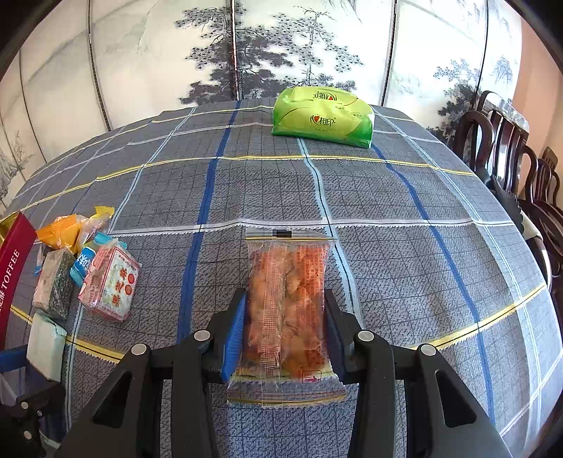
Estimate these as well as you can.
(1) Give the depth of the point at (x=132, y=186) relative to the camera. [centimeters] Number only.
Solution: 20.8
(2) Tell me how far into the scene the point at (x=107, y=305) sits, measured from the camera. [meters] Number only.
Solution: 0.097
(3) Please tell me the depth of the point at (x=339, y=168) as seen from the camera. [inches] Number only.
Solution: 8.8
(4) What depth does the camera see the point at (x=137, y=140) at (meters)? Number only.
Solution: 0.304
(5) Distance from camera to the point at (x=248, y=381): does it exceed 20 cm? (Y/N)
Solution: N
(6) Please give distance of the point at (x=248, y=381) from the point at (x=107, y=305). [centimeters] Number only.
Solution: 9.7
